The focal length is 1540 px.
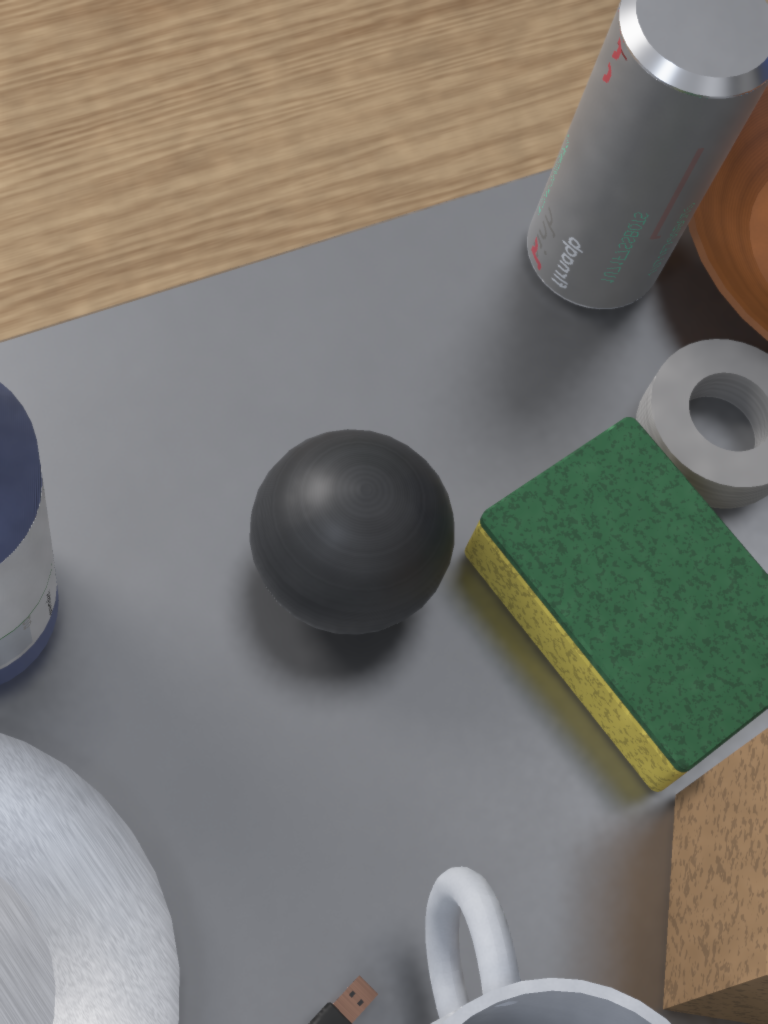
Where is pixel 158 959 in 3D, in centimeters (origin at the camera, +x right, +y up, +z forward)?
(-6.7, -13.3, 45.6)

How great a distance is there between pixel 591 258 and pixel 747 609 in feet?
0.459

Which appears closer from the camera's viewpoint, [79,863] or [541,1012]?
[541,1012]

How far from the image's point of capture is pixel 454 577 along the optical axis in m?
0.535

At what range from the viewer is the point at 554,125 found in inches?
69.90

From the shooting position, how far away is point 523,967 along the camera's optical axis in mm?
486

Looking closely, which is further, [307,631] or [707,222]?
[707,222]

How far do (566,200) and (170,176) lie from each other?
1194 millimetres

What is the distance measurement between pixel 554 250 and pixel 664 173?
0.228 ft

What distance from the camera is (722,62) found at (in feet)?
1.543

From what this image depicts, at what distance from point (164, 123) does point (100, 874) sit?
135.5 cm

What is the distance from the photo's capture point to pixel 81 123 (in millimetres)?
1683

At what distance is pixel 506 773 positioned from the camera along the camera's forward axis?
20.08 inches

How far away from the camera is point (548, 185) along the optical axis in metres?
0.561

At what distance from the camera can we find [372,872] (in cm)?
49.1

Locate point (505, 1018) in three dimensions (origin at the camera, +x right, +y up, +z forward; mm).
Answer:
(34, -143, 434)

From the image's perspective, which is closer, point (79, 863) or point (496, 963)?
point (496, 963)
